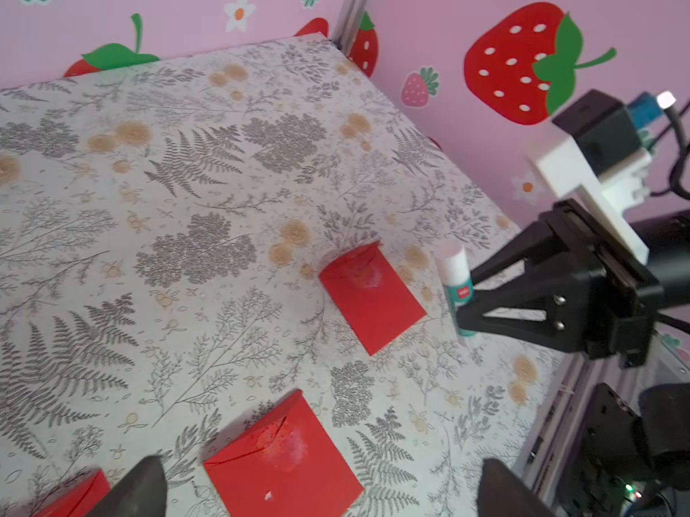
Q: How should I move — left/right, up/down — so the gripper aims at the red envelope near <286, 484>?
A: 4.0 cm left, then 23.5 cm down.
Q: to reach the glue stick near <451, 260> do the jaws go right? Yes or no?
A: Yes.
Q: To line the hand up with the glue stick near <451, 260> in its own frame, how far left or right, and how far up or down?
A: 8.3 cm right, then 3.0 cm down.
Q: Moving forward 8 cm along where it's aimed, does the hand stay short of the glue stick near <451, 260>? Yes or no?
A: Yes.
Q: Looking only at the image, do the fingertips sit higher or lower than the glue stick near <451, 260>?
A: Lower.
